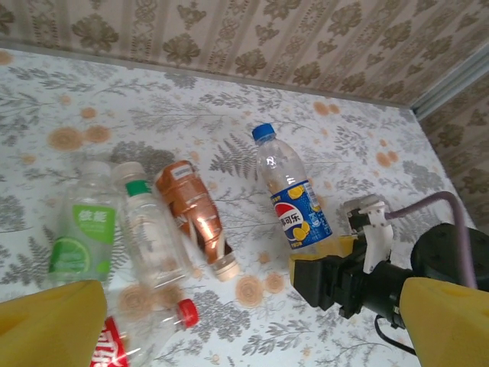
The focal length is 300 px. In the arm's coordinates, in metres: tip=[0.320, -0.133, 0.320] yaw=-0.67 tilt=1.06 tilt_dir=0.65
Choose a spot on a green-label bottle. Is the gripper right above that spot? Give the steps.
Green-label bottle: pixel (77, 241)
Spot straight below the gripper: (144, 348)
Gap right in the picture ≈ -0.088 m
Gap up in the picture ≈ 0.092 m
Picture right, in the arm's axes = (cos(yaw), sin(yaw)) = (cos(-0.67), sin(-0.67)) = (0.784, -0.621)
Picture up, in the arm's axes = (-sin(yaw), cos(yaw)) = (0.621, 0.784)
Move = gap right × picture right + gap up × picture up = -0.088 × (0.784, -0.621) + 0.092 × (0.621, 0.784) = (-0.012, 0.127) m
Goal = tip + move = (0.320, -0.133) + (-0.012, 0.127) = (0.308, -0.006) m
Length of the move = √((-0.012)² + 0.127²) = 0.128 m
Lined up (within 0.02 m)? 0.128 ≥ 0.02, so no
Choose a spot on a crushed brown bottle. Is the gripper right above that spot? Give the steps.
Crushed brown bottle: pixel (195, 219)
Spot straight below the gripper: (144, 348)
Gap right in the picture ≈ 0.033 m
Gap up in the picture ≈ 0.141 m
Picture right, in the arm's axes = (cos(yaw), sin(yaw)) = (cos(-0.67), sin(-0.67)) = (0.784, -0.621)
Picture up, in the arm's axes = (-sin(yaw), cos(yaw)) = (0.621, 0.784)
Move = gap right × picture right + gap up × picture up = 0.033 × (0.784, -0.621) + 0.141 × (0.621, 0.784) = (0.113, 0.090) m
Goal = tip + move = (0.320, -0.133) + (0.113, 0.090) = (0.433, -0.043) m
Length of the move = √(0.113² + 0.090²) = 0.144 m
Lined up (within 0.02 m)? 0.144 ≥ 0.02, so no
